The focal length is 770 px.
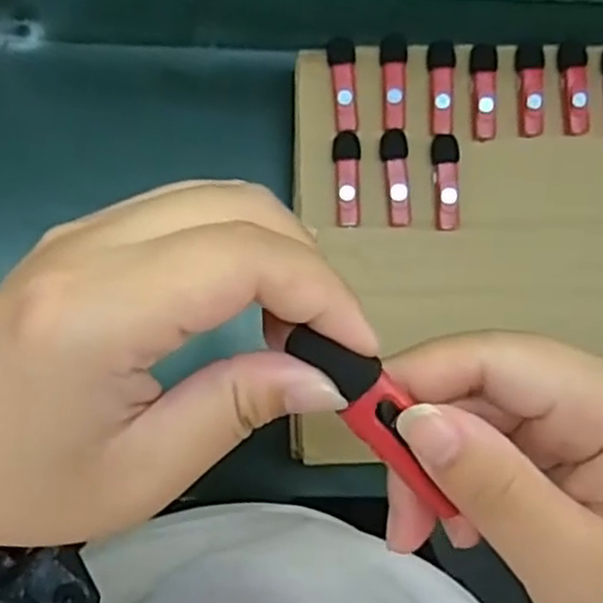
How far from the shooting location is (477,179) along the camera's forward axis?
1.878ft

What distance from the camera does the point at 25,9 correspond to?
0.61 meters

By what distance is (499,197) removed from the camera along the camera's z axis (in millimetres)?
573

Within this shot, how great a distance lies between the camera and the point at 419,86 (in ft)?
1.86

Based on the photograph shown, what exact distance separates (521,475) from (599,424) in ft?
0.07

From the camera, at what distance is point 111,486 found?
173mm

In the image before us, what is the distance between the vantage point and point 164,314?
0.16 metres

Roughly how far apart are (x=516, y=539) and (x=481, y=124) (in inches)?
17.22

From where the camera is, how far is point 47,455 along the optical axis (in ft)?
0.55

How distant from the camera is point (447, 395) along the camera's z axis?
200 millimetres

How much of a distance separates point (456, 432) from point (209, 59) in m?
0.49

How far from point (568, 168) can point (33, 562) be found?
474 mm

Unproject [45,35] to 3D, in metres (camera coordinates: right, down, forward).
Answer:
(-0.199, -0.202, 0.610)

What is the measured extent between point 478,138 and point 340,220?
0.12 meters

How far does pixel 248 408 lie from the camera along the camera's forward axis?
0.18 meters

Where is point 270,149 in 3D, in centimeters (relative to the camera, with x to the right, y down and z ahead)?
(-2.7, -12.2, 65.2)

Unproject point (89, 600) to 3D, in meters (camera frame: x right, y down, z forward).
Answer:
(-0.070, 0.099, 0.242)
